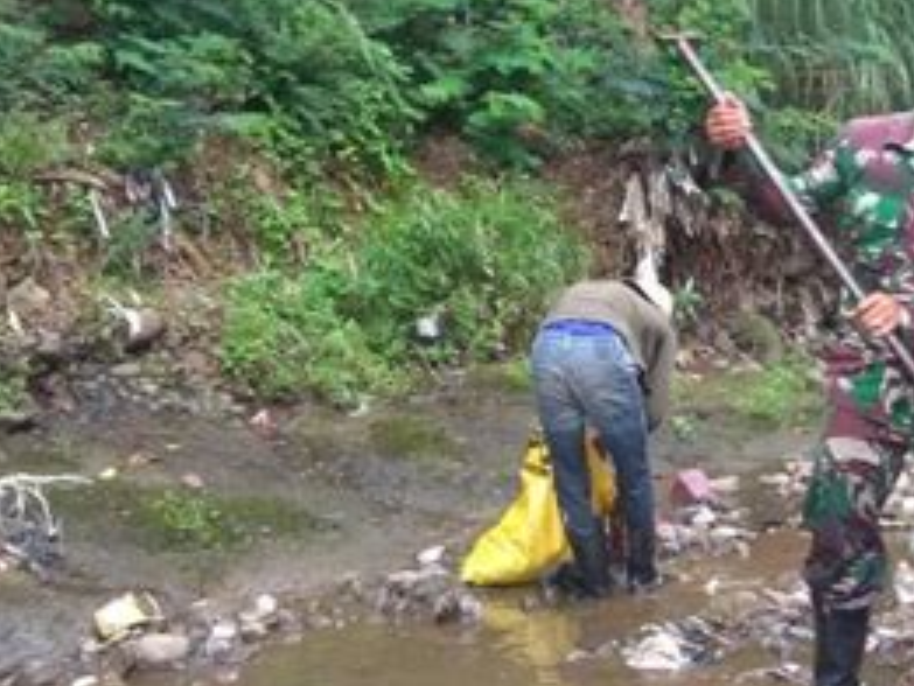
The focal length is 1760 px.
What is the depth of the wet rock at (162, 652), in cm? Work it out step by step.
Opposite edges: (125, 650), (190, 650)
True size ≈ 20.5 cm
Apparent size = 190 - 125 = 65 px
Distance = focal length × true size / apparent size = 1760 × 20.5 / 65 = 555.1 cm
